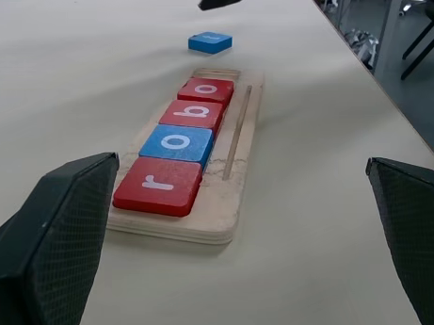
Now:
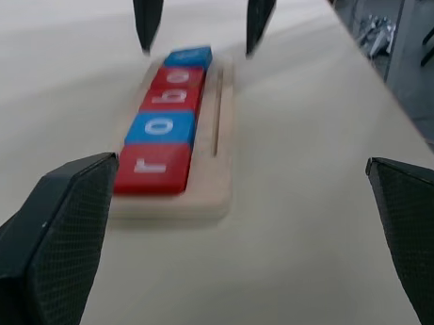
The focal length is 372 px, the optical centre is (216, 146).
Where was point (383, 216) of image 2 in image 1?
on the gripper
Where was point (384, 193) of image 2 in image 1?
on the gripper
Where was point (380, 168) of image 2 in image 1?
on the gripper
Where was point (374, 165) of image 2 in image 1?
on the gripper
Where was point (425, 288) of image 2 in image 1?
on the gripper
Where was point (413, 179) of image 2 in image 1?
on the gripper
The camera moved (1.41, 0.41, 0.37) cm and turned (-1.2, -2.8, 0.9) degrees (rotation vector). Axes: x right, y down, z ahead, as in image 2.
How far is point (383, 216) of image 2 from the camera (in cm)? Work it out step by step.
In image 1: it moves with the camera, so can't triangulate
Depth ≈ 9.4 cm
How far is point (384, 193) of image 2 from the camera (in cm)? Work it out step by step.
In image 1: it moves with the camera, so can't triangulate
Depth ≈ 9.2 cm
